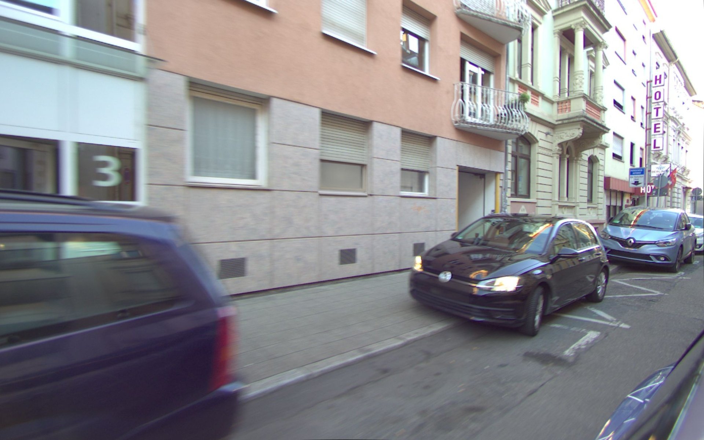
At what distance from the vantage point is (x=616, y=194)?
63.7 ft

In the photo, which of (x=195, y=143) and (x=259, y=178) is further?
(x=259, y=178)

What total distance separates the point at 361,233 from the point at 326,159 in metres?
1.52

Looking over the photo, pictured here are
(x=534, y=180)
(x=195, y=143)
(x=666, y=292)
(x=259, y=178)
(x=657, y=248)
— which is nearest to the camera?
(x=195, y=143)

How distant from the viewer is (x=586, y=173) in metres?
15.8

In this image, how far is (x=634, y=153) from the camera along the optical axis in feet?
73.6

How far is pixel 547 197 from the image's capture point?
13.2 metres

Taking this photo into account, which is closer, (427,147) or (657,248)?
(427,147)

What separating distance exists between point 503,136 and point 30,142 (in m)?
10.4

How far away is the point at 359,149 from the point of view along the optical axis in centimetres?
731

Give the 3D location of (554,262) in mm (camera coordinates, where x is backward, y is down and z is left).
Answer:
(-4868, 600, -2768)

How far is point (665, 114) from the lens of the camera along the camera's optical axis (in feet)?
77.7

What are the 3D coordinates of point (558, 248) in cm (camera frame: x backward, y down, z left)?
(-495, 42, -287)

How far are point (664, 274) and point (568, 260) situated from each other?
6.09 metres

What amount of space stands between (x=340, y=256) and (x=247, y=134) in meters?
2.63

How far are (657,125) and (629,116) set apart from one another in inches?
219

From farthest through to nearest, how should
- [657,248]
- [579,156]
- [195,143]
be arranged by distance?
[579,156] → [657,248] → [195,143]

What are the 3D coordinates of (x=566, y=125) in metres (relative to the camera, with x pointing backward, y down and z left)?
(-13.24, -3.15, -7.98)

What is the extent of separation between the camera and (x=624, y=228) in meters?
10.1

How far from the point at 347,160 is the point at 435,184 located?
2.71 metres

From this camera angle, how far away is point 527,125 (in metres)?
11.9

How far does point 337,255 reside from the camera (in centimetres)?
669

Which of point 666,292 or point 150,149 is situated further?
point 666,292
